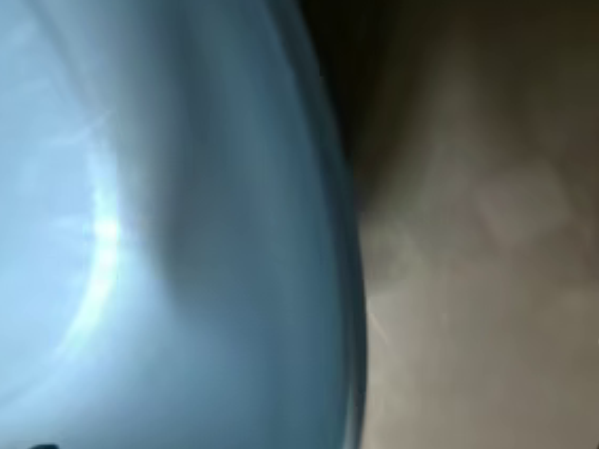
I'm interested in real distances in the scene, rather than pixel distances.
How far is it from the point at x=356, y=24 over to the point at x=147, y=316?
0.063 meters
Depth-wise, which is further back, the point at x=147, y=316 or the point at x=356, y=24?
the point at x=147, y=316
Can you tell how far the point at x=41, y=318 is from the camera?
0.126 meters
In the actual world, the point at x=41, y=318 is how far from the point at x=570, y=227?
0.094 meters
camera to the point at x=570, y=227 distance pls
0.109 meters
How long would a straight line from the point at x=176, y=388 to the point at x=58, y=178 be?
0.044 meters
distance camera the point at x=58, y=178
0.111 meters
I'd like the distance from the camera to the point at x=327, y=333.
0.119 meters
